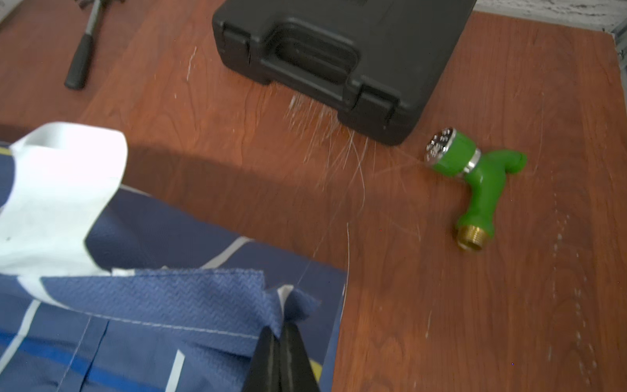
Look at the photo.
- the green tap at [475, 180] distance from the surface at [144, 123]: 359 mm
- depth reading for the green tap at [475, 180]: 270 mm
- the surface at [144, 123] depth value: 291 mm
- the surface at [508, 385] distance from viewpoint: 230 mm
